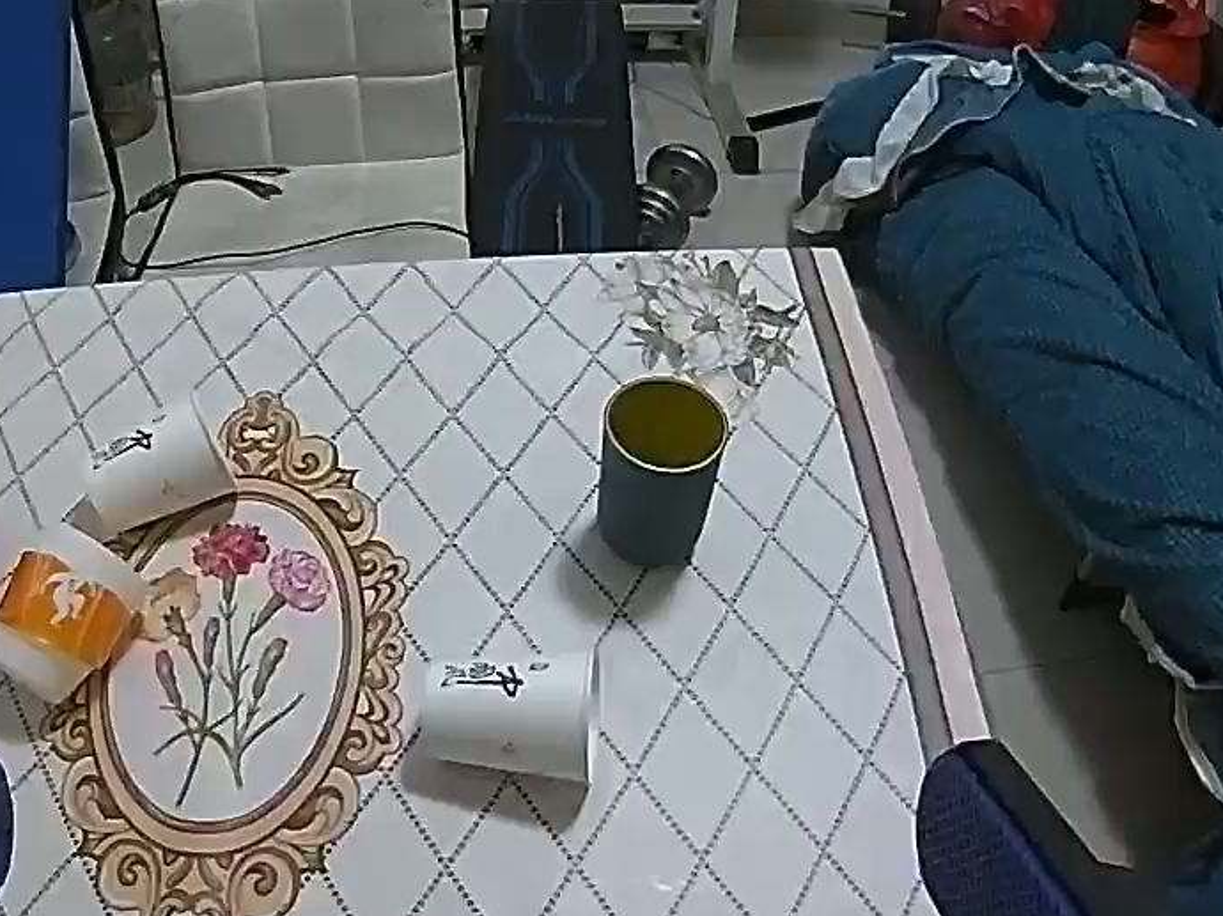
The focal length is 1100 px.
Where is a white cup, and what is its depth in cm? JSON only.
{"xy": [509, 713], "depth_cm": 54.5}
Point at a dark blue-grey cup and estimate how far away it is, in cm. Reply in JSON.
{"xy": [660, 468], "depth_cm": 59.1}
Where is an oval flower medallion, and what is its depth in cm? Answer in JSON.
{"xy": [225, 677], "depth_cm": 62.8}
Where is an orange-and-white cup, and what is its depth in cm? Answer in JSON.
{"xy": [66, 624], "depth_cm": 58.2}
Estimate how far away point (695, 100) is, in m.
2.353
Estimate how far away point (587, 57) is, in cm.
209.4
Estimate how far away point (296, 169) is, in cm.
148.0
